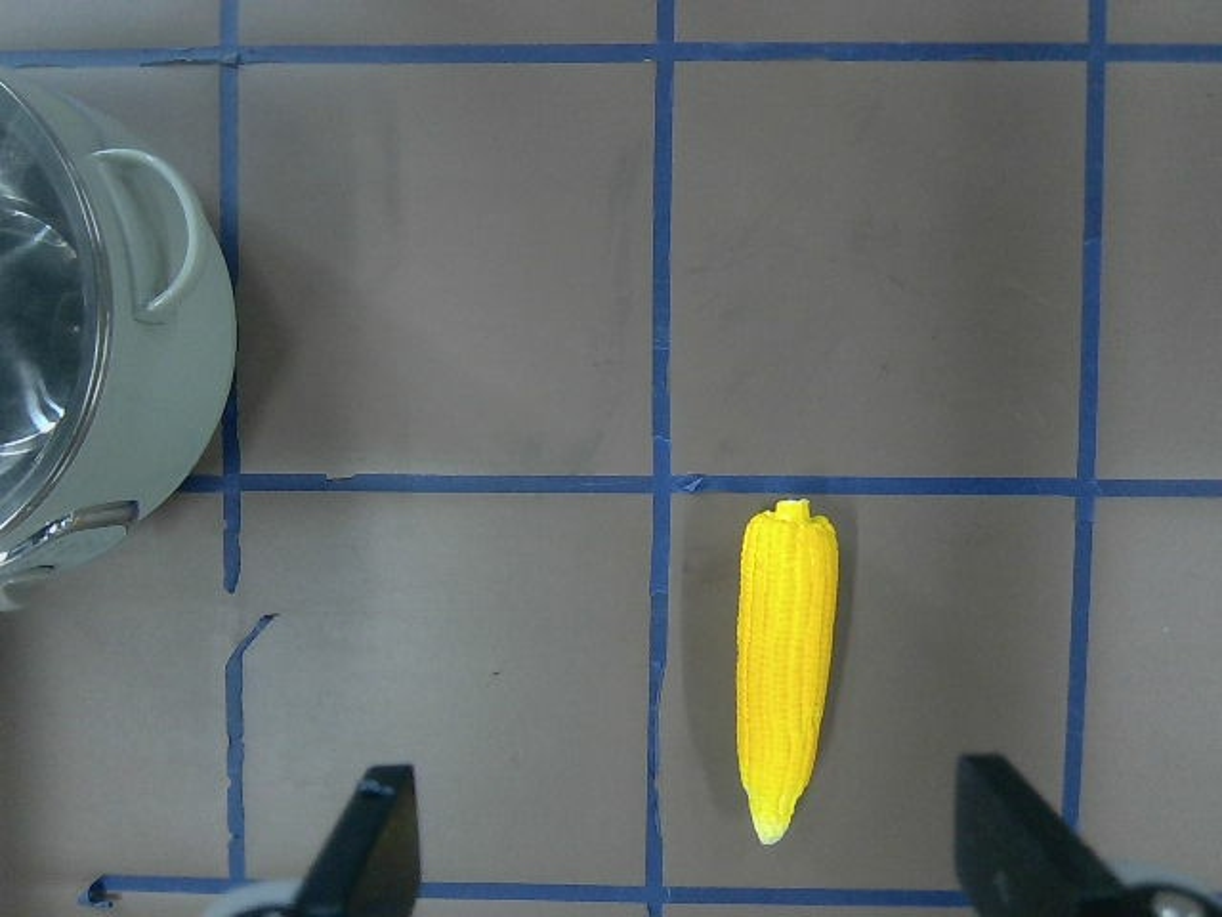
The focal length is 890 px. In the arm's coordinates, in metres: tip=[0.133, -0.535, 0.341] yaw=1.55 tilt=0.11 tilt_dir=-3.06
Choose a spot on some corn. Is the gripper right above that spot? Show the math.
Corn: pixel (787, 593)
Spot straight below the gripper: (650, 569)
Gap right in the picture ≈ 0.070 m
Gap up in the picture ≈ -0.009 m
Picture right, in the arm's axes = (cos(yaw), sin(yaw)) = (cos(1.55), sin(1.55)) = (0.021, 1.000)
Picture up, in the arm's axes = (-sin(yaw), cos(yaw)) = (-1.000, 0.021)
Move = gap right * picture right + gap up * picture up = 0.070 * (0.021, 1.000) + (-0.009) * (-1.000, 0.021) = (0.010, 0.070) m
Goal = tip + move = (0.133, -0.535) + (0.010, 0.070) = (0.143, -0.465) m
Distance to move = sqrt(0.010^2 + 0.070^2) = 0.071 m
Lined up (within 0.02 m)? 0.071 >= 0.02, so no
